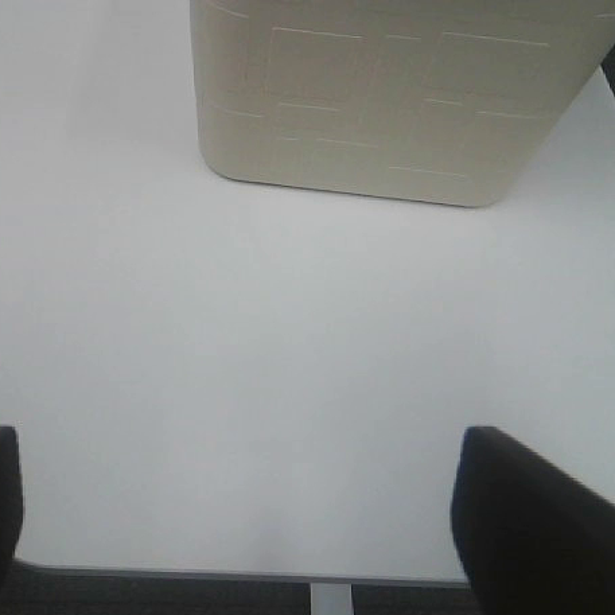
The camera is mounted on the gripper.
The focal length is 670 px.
Question: Would a 20 cm advance of the TCP along its approach vector fall short of the beige bin seen at 400,94?
A) No
B) Yes
Answer: B

Question: Sideways adjustment for the beige bin seen at 400,94?
A) right by 9.7 cm
B) left by 9.7 cm
Answer: A

Question: How far above or below the gripper's pointing line is the beige bin seen at 400,94 in the wrist camera image?
A) up by 4.4 cm
B) down by 4.4 cm
Answer: A

